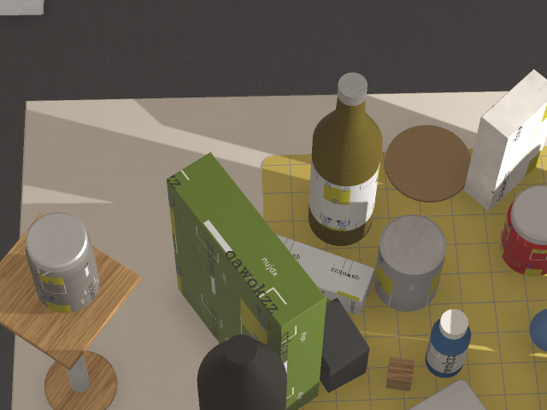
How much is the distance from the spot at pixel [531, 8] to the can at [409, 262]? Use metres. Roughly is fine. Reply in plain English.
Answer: Estimated: 1.5 m.
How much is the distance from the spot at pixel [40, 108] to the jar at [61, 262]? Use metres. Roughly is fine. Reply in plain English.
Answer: Estimated: 0.5 m.
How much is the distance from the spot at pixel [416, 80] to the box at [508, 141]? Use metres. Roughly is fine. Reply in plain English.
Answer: Estimated: 1.3 m.
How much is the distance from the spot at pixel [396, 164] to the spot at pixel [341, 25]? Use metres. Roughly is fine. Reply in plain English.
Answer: Estimated: 1.2 m.
